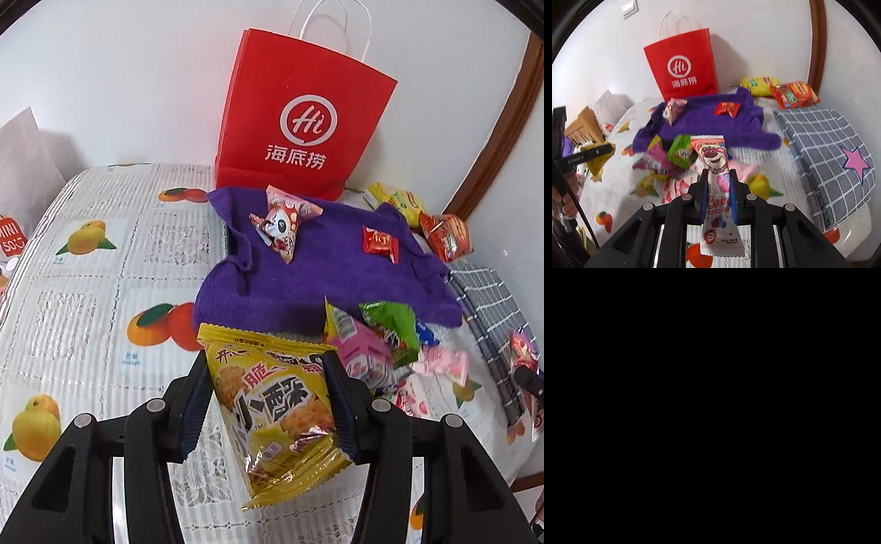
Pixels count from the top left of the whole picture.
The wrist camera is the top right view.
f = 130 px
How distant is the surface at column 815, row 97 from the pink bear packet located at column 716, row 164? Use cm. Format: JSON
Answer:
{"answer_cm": 47.1}
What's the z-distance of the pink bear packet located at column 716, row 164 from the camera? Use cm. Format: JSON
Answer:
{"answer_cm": 11.6}
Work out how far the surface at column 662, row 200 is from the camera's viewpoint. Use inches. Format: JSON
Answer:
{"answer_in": 8.5}
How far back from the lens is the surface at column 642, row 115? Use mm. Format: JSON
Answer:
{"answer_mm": 474}
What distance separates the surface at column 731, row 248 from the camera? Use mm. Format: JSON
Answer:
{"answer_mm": 71}
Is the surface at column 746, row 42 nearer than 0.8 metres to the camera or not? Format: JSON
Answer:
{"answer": true}
